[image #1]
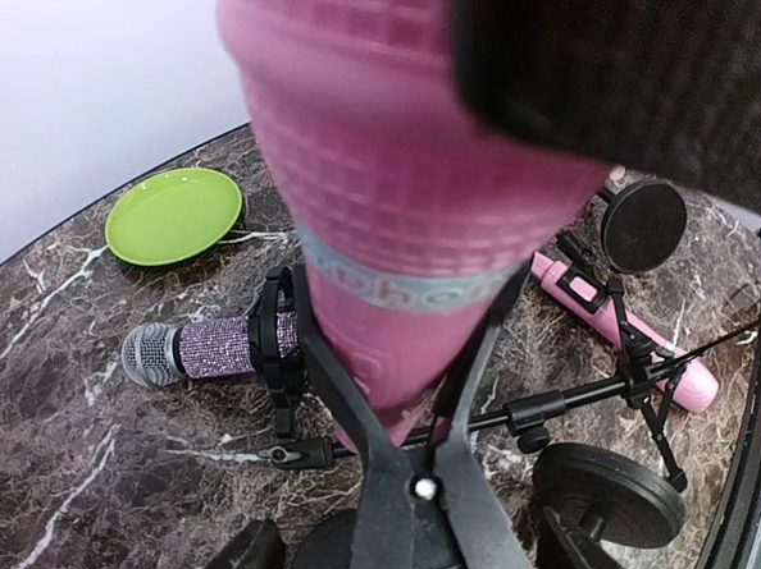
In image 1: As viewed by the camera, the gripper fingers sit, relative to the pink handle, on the left.
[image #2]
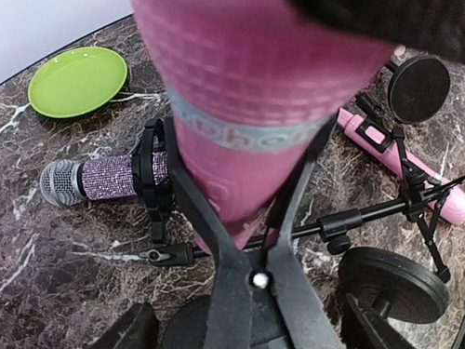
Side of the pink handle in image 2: right.
